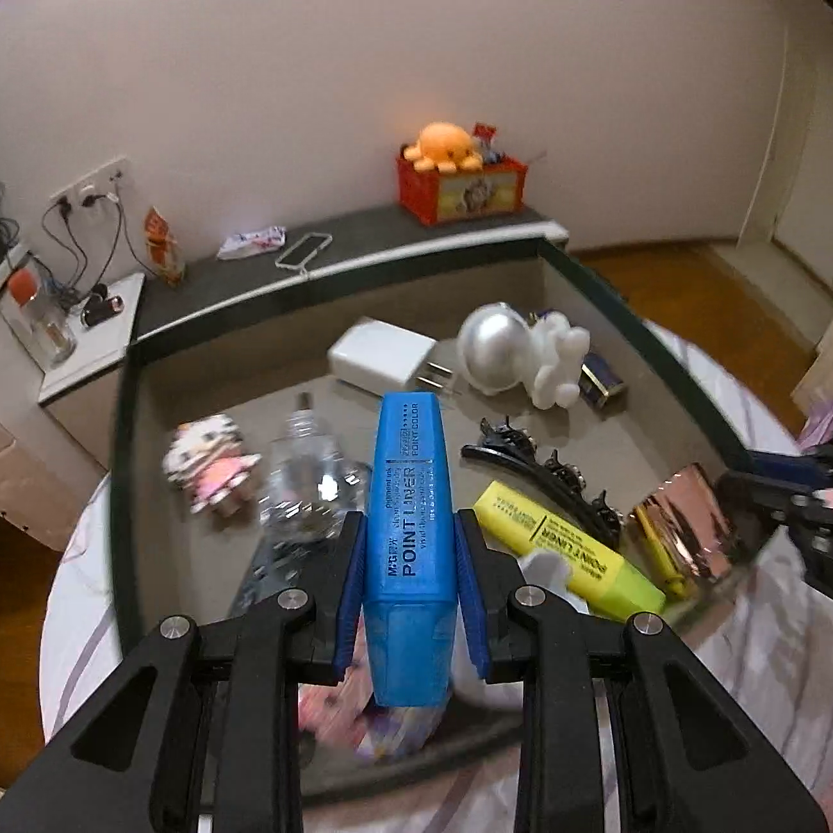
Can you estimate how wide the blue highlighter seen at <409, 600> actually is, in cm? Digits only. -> 2.3
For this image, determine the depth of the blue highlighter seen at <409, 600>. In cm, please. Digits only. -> 8.9
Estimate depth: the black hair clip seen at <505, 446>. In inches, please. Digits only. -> 7.5
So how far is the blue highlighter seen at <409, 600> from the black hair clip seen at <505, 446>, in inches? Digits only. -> 4.6
